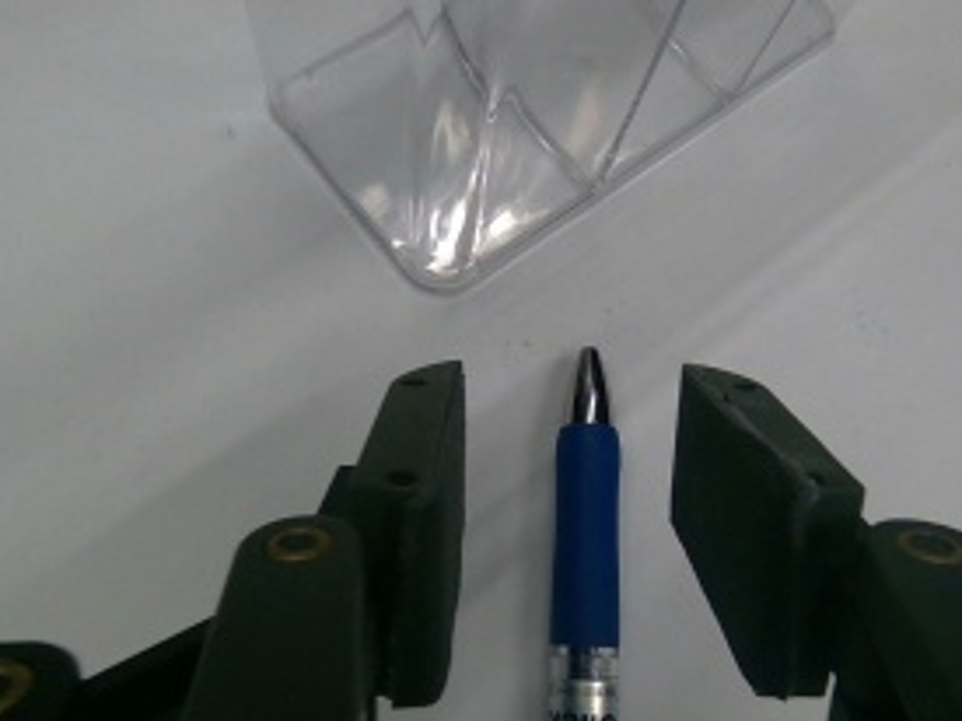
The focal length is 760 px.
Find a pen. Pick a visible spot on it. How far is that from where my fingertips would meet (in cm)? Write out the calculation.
Where the fingertips would meet: pixel (586, 470), depth ~ 11.4 cm
Pen: pixel (585, 551), depth ~ 12.5 cm
Ahead = object depth - fingertip depth = 12.5 - 11.4 = 1.1 cm
Right of the fingertips ~ 0.1 cm
Down from the fingertips ~ 1.4 cm
Total distance = sqrt(ahead**2 + right**2 + down**2) = sqrt(1.1**2 + 0.1**2 + 1.4**2) = 1.8 cm
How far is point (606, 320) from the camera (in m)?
0.15
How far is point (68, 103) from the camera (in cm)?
14.7
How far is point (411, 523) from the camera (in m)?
0.07
